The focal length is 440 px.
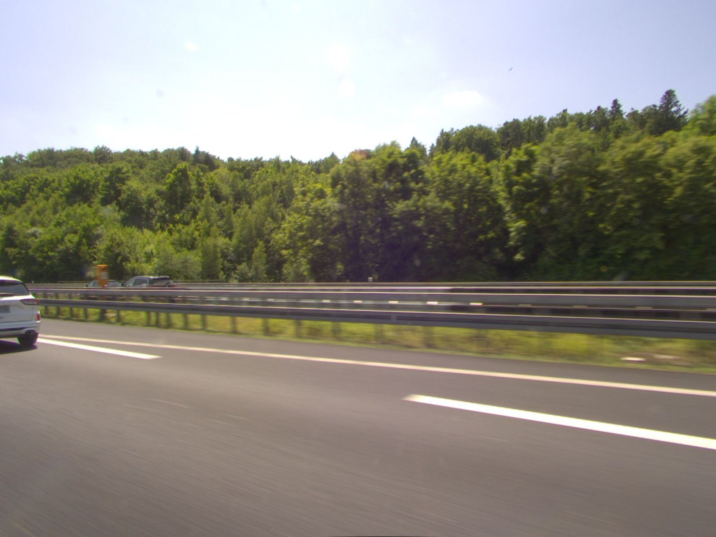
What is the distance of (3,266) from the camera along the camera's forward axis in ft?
242

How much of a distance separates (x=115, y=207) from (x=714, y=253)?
8192 centimetres

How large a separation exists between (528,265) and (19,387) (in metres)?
40.0

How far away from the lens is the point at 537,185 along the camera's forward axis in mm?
37948

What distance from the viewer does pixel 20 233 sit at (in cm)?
7508

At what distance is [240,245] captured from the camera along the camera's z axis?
7493cm

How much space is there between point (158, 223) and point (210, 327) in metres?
69.1

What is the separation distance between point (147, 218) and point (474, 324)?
83715 mm

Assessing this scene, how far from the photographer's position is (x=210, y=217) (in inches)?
3063

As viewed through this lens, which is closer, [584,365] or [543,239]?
[584,365]

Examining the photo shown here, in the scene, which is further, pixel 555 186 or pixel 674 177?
pixel 555 186

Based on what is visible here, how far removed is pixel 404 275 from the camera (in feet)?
135

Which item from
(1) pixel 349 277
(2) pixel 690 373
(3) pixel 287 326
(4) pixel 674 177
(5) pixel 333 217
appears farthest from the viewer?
(1) pixel 349 277

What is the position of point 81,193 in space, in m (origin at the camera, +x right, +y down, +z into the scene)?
(-50.05, -13.03, 82.46)

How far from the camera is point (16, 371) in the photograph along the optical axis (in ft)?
25.5

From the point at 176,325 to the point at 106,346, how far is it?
5.23m

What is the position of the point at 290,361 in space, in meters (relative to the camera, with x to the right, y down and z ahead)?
(-1.29, 1.72, 8.49)

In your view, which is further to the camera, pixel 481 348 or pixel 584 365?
pixel 481 348

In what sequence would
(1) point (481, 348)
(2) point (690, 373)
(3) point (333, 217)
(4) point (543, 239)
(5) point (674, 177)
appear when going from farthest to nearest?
1. (3) point (333, 217)
2. (4) point (543, 239)
3. (5) point (674, 177)
4. (1) point (481, 348)
5. (2) point (690, 373)

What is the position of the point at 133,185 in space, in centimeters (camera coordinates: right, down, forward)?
(-3944, -1414, 7985)

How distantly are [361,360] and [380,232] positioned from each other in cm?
3079

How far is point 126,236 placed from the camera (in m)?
70.0

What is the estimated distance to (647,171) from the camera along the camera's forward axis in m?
31.3
